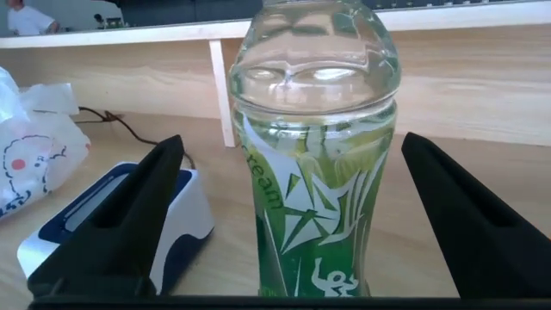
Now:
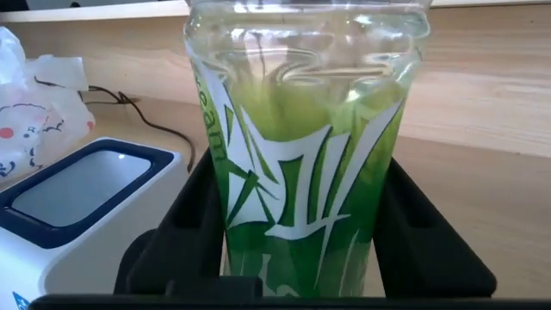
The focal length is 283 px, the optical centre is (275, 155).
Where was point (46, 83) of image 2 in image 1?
[41, 111]
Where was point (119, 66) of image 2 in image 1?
[99, 84]
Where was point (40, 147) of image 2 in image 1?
[51, 174]
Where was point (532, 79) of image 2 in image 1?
[468, 79]
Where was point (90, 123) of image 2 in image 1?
[88, 145]
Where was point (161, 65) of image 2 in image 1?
[144, 82]
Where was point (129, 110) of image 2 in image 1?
[116, 127]
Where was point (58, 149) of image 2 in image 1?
[65, 174]
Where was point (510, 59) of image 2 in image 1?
[450, 64]
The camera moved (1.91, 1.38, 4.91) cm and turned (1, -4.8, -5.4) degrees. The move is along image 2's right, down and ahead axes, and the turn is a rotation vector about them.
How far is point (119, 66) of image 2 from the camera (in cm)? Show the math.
Match in image 1: (99, 84)
Lens distortion: small
Without the rotation = (99, 84) rotated by (-1, 4.8, 5.4) degrees = (138, 78)
Parallax in x = 138 − 119 = 19 px
Pixels from centre = 138 − 275 = -137 px
Depth = (focal length × move right − pixels from centre × move ahead) ÷ parallax = (283 × 1.91 − (-137) × 4.91) ÷ 19 = (540.53 − (-672.67)) ÷ 19 = 1213.2 ÷ 19 = 63.9 cm
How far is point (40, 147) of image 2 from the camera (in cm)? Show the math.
Match in image 1: (51, 174)
Lens distortion: small
Without the rotation = (51, 174) rotated by (-1, 4.8, 5.4) degrees = (86, 159)
Parallax in x = 86 − 40 = 46 px
Pixels from centre = 86 − 275 = -189 px
Depth = (focal length × move right − pixels from centre × move ahead) ÷ parallax = (283 × 1.91 − (-189) × 4.91) ÷ 46 = (540.53 − (-927.99)) ÷ 46 = 1468.52 ÷ 46 = 31.9 cm
